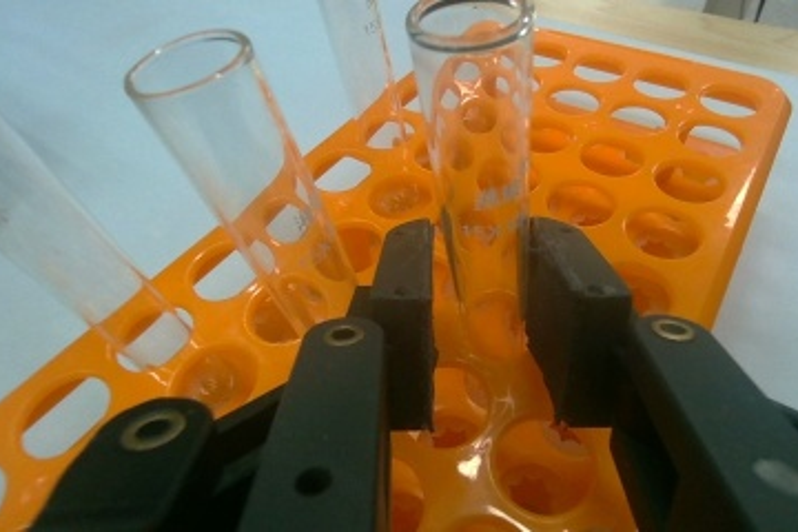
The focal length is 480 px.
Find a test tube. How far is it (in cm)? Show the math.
Location: (32, 222)
Opposite edges: (24, 269), (85, 214)
Size in the image = sqrt((85 - 24)^2 + (269 - 214)^2) = 82 px
Real size ≈ 1.5 cm
Distance = focal length * real size / size in the image = 480 * 1.5 / 82 = 8.8 cm
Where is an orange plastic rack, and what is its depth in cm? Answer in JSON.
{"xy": [659, 127], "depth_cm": 15.4}
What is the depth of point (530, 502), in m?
0.09
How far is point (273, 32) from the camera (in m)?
0.32
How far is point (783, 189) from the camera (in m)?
0.20
